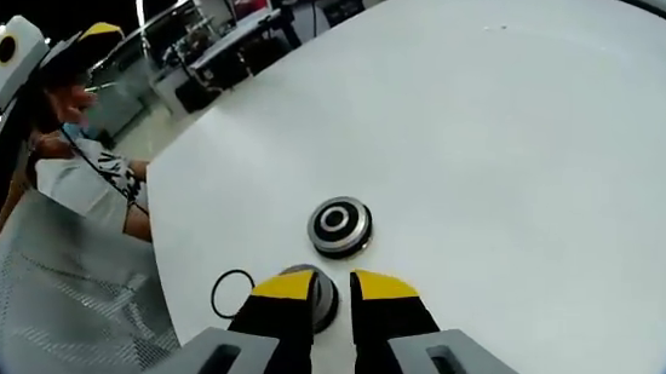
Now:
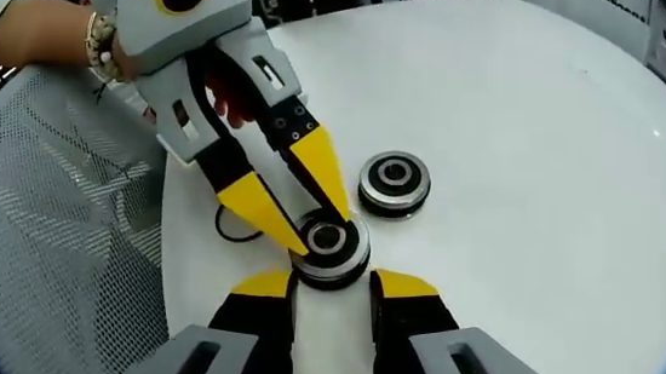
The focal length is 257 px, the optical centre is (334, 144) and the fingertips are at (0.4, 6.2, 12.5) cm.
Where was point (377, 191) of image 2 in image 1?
[325, 241]
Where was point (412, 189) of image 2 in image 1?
[353, 227]
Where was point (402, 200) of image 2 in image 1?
[348, 239]
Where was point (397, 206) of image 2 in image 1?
[346, 246]
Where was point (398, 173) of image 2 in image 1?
[338, 218]
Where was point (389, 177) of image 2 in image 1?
[331, 225]
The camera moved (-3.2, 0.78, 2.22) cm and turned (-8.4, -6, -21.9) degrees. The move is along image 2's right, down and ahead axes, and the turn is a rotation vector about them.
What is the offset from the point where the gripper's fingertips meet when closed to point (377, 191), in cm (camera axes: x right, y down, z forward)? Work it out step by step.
In image 1: (325, 241)
Lens distortion: small
Corrected for the turn = (325, 241) rotated by (8.4, 6, 21.9) degrees = (324, 196)
Disparity in x = 324 − 377 = -53 px
Pixels from centre = 324 − 334 = -10 px
Depth = (focal length × move right − pixels from centre × move ahead) / disparity = (257 × (-3.2) − (-10) × 2.22) / (-53) = (-822.4 − (-22.2)) / (-53) = -800.2 / (-53) = 15.1 cm
Right of the camera = (x − centre x) × depth / focal length = (377 − 334) × 15.1 / 257 = 2.5 cm
Down from the camera = (y − centre y) × depth / focal length = (191 − 144) × 15.1 / 257 = 2.8 cm
Offset = (right, down, depth) − fingertips = (2.5, 2.8, 15.1) − (0.4, 6.2, 12.5) = (2.1, -3.4, 2.6) cm
If I closed now, would that point be between the fingertips? no
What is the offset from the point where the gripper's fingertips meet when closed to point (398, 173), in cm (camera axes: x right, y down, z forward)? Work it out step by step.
In image 1: (338, 218)
Lens distortion: small
Corrected for the turn = (338, 218) rotated by (8.4, 6, 21.9) degrees = (344, 181)
Disparity in x = 344 − 398 = -54 px
Pixels from centre = 344 − 334 = 10 px
Depth = (focal length × move right − pixels from centre × move ahead) / disparity = (257 × (-3.2) − 10 × 2.22) / (-54) = (-822.4 − 22.2) / (-54) = -844.6 / (-54) = 15.6 cm
Right of the camera ≈ 4.1 cm
Down from the camera ≈ 1.8 cm
Offset = (right, down, depth) − fingertips = (4.1, 1.8, 15.6) − (0.4, 6.2, 12.5) = (3.7, -4.4, 3.1) cm
If I closed now, would that point be between the fingertips? no
